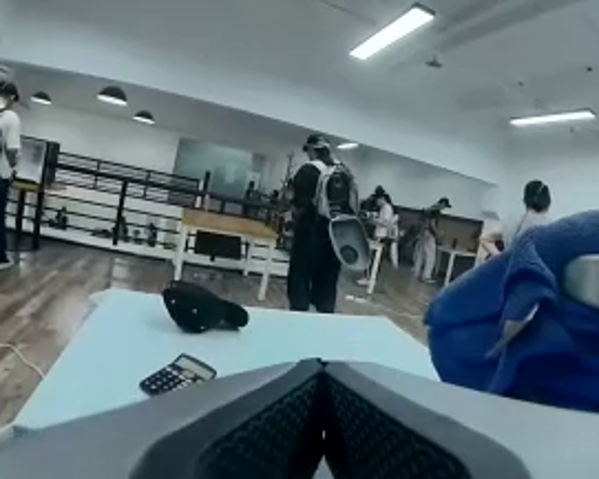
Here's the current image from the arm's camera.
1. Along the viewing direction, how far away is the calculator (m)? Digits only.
0.74
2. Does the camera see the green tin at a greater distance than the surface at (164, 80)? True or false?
not in frame
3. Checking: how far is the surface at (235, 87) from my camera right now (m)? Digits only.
4.10
